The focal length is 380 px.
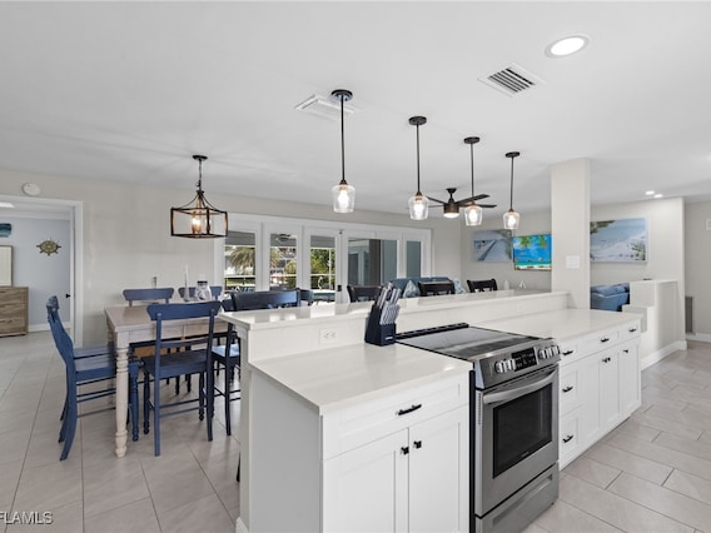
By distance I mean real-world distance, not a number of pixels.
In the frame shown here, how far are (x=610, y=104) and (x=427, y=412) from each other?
230 centimetres

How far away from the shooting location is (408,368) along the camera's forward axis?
1618 mm

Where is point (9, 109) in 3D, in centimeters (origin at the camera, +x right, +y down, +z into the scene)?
(-226, -103, 253)

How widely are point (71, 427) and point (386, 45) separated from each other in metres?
3.02

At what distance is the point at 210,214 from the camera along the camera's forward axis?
3753mm

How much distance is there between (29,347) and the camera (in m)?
5.92

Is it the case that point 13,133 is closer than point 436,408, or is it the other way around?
point 436,408

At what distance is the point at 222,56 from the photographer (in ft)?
6.13

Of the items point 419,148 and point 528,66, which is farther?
point 419,148

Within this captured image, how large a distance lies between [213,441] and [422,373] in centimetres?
204

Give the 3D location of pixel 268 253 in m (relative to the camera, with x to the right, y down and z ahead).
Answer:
(-1.36, -0.21, 5.96)

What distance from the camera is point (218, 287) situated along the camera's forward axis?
484 centimetres

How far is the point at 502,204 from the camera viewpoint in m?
6.44

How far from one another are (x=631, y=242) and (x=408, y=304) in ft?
18.5

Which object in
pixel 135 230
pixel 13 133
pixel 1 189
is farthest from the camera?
pixel 135 230

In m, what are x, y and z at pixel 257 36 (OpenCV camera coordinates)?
(-0.44, -1.03, 1.70)

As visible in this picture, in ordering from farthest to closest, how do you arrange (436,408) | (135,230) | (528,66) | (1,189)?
(135,230), (1,189), (528,66), (436,408)

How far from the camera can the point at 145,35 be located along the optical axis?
5.58 ft

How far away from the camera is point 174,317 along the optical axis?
264 centimetres

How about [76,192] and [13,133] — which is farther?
[76,192]

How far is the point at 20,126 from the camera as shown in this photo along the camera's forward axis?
112 inches

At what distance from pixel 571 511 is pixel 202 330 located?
106 inches

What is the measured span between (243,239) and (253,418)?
4.36m
